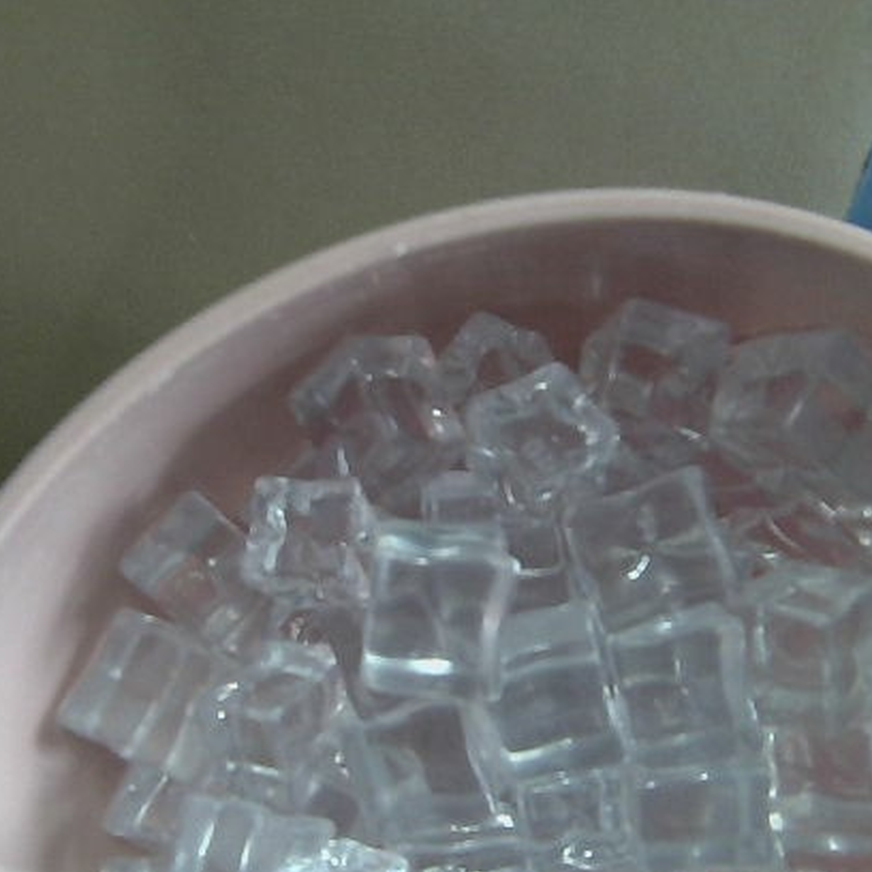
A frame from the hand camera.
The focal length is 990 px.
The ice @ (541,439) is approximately 2.3 centimeters in width.
